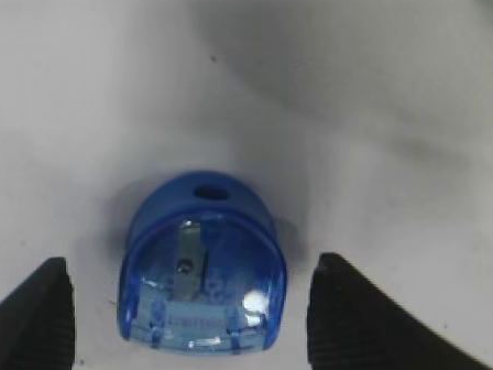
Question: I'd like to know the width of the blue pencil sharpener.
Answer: roughly 3.5 cm

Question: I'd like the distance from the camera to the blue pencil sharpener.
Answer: roughly 11.8 cm

